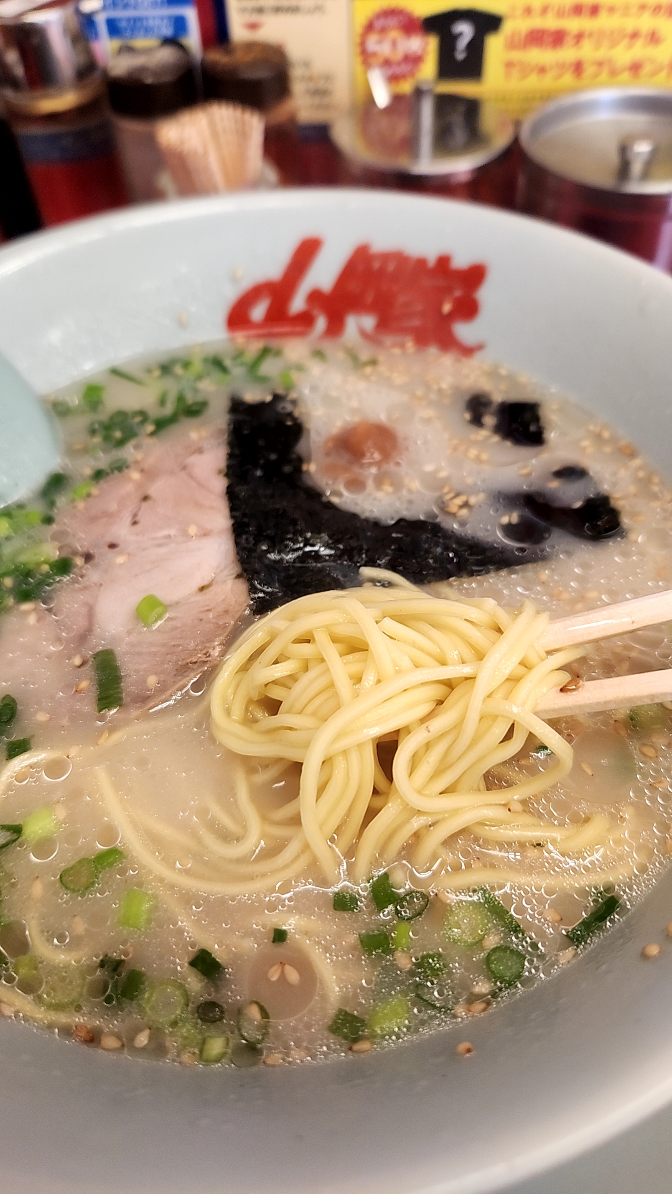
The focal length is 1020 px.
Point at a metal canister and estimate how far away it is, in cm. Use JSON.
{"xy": [429, 146], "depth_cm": 49.3}
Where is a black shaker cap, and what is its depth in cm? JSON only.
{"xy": [151, 80], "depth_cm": 49.0}
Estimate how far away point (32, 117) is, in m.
0.503
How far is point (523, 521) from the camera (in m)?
0.449
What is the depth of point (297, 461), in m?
0.475
